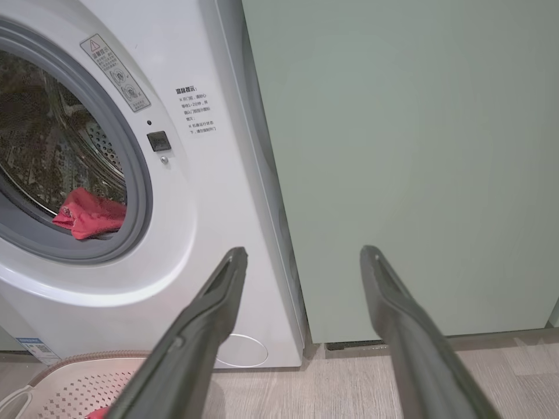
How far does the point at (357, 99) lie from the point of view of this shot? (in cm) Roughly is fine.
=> Maybe 32 cm.
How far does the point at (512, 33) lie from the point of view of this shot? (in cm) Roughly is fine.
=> Maybe 27 cm.
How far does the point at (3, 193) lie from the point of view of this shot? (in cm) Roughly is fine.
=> Maybe 52 cm.
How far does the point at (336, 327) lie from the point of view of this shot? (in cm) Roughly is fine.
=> Maybe 50 cm.
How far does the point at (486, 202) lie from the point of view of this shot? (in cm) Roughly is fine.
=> Maybe 35 cm.
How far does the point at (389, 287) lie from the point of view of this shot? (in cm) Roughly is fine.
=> Maybe 8 cm.
